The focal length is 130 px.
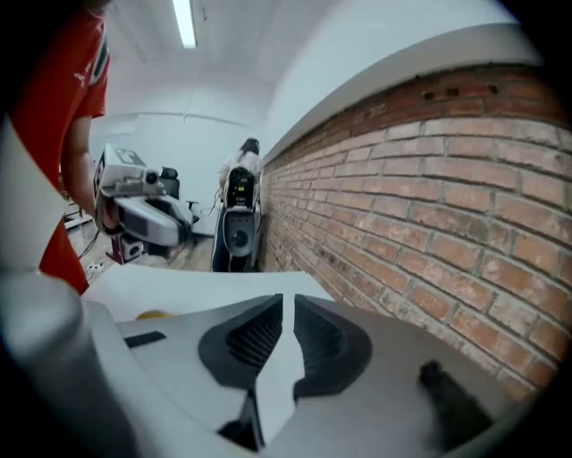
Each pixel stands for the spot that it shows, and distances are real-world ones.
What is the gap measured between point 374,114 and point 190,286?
0.793 meters

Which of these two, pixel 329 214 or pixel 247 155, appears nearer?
pixel 329 214

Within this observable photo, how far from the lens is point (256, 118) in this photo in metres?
2.052

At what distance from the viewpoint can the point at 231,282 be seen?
0.327 m

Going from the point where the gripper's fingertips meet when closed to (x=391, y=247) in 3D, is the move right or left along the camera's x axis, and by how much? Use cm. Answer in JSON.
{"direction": "right", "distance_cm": 28.9}

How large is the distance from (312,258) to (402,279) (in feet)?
1.370

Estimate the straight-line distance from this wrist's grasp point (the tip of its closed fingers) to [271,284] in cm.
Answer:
27.7

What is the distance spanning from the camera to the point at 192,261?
1.507 metres

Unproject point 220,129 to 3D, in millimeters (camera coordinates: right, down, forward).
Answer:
(-1170, -1722, 1902)

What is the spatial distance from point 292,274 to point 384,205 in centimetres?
35.6

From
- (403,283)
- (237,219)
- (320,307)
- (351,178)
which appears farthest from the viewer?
(237,219)

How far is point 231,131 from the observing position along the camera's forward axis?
1986 mm

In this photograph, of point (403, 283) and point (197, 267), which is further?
point (197, 267)

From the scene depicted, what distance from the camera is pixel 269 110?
187.7cm

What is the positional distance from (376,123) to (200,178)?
250.3 centimetres

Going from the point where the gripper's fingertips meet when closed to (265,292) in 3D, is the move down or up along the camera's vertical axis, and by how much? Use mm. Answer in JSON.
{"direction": "down", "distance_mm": 109}

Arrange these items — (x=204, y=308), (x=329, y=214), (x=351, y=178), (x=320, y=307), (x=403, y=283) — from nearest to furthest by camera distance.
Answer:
(x=320, y=307) → (x=204, y=308) → (x=403, y=283) → (x=351, y=178) → (x=329, y=214)

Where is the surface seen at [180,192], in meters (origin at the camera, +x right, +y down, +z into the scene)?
(-1.845, -0.615, 1.949)

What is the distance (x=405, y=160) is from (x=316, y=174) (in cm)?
46.4

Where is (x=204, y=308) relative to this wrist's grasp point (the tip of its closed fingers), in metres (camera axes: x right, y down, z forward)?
(-0.162, 0.108, 0.119)

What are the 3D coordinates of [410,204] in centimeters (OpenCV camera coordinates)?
(31.4, -6.1, 27.3)

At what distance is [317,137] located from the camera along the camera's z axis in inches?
28.56

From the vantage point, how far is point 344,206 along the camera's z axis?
49.7 cm

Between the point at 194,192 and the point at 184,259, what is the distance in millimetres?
1197

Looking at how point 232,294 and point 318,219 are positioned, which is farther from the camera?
point 318,219

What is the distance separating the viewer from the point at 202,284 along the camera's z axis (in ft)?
0.935

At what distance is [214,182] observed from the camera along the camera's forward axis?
2121mm
